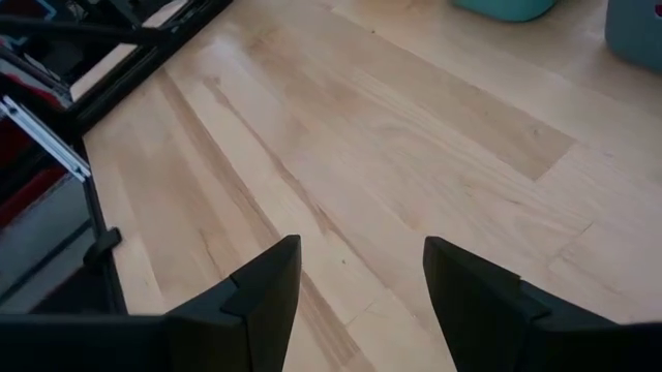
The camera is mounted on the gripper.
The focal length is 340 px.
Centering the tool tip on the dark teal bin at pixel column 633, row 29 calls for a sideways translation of 21 centimetres to the right.
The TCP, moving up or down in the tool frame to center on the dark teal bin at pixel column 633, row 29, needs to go 8 centimetres up.
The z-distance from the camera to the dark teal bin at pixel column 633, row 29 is 24 centimetres.
